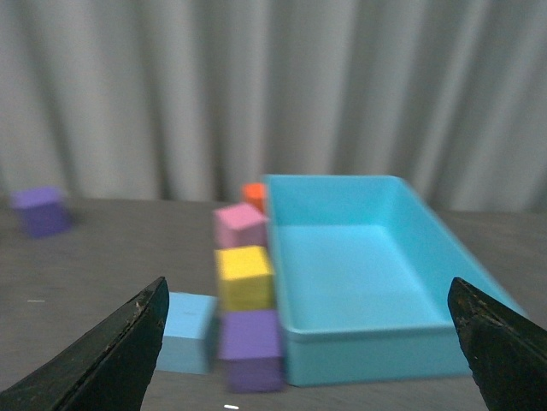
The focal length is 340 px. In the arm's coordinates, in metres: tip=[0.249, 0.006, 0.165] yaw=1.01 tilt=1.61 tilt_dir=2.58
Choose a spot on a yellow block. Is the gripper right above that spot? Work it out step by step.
Yellow block: pixel (244, 275)
Going straight down, the gripper lands: below the picture
Offset right in the picture: about -0.051 m
Offset up in the picture: about 0.258 m
Picture right, in the arm's axes = (cos(yaw), sin(yaw)) = (cos(1.01), sin(1.01)) = (0.532, 0.847)
Picture up, in the arm's axes = (-sin(yaw), cos(yaw)) = (-0.847, 0.532)
Move = offset right * picture right + offset up * picture up = -0.051 * (0.532, 0.847) + 0.258 * (-0.847, 0.532) = (-0.246, 0.094) m
Target = tip + move = (0.249, 0.006) + (-0.246, 0.094) = (0.003, 0.100) m
Length of the move = sqrt((-0.246)^2 + 0.094^2) = 0.263 m
Lined up (within 0.02 m)? 0.263 >= 0.02, so no
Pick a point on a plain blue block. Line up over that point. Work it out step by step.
Plain blue block: pixel (186, 342)
Going straight down, the gripper lands: below the picture
Offset right in the picture: about -0.105 m
Offset up in the picture: about 0.168 m
Picture right, in the arm's axes = (cos(yaw), sin(yaw)) = (cos(1.01), sin(1.01)) = (0.532, 0.847)
Picture up, in the arm's axes = (-sin(yaw), cos(yaw)) = (-0.847, 0.532)
Move = offset right * picture right + offset up * picture up = -0.105 * (0.532, 0.847) + 0.168 * (-0.847, 0.532) = (-0.198, 0.000) m
Target = tip + move = (0.249, 0.006) + (-0.198, 0.000) = (0.051, 0.006) m
Length of the move = sqrt((-0.198)^2 + 0.000^2) = 0.198 m
Lined up already (within 0.02 m)? 0.198 >= 0.02, so no
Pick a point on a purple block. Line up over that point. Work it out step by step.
Purple block: pixel (250, 346)
Going straight down, the gripper lands: below the picture
Offset right in the picture: about -0.038 m
Offset up in the picture: about 0.159 m
Picture right, in the arm's axes = (cos(yaw), sin(yaw)) = (cos(1.01), sin(1.01)) = (0.532, 0.847)
Picture up, in the arm's axes = (-sin(yaw), cos(yaw)) = (-0.847, 0.532)
Move = offset right * picture right + offset up * picture up = -0.038 * (0.532, 0.847) + 0.159 * (-0.847, 0.532) = (-0.155, 0.052) m
Target = tip + move = (0.249, 0.006) + (-0.155, 0.052) = (0.094, 0.058) m
Length of the move = sqrt((-0.155)^2 + 0.052^2) = 0.163 m
Lined up already (within 0.02 m)? 0.163 >= 0.02, so no
